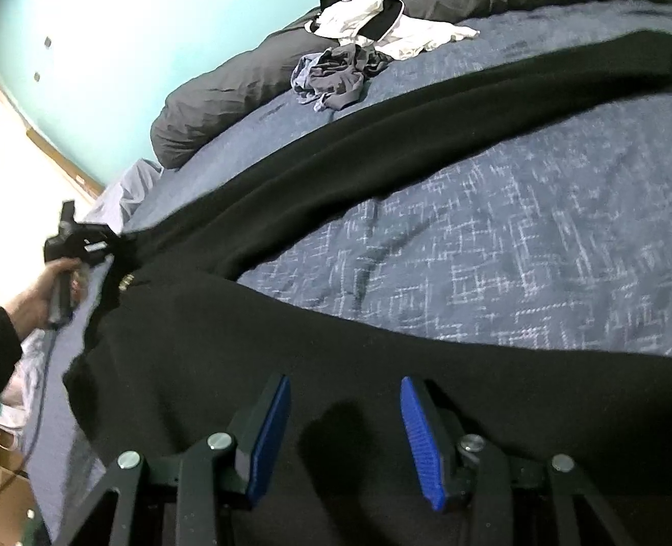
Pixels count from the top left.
**Question:** Give me the depth of the surface at (299, 333). Answer in cm. Round it. Leave out the unit.
**Answer:** 17

**Question:** At what distance from the camera does the surface at (531, 366) appear in cm? Round it. Leave out the unit.
**Answer:** 10

**Question:** what depth is the surface at (197, 513) at
Answer in cm. Round it. Leave out the unit.
**Answer:** 4

**Question:** At what distance from the camera does the surface at (320, 224) appear in cm? Round it. Leave out the unit.
**Answer:** 25

**Question:** How much distance lies between the surface at (374, 131) and the surface at (197, 513), point to point in cm? Round it. Leave out the unit.
**Answer:** 27

**Question:** Depth of the surface at (374, 131) minus depth of the surface at (377, 291) in cm? Round it. Leave out the unit.
**Answer:** 7

**Question:** Depth to the surface at (362, 274), please. Answer in cm. Round it. Leave out the unit.
**Answer:** 19

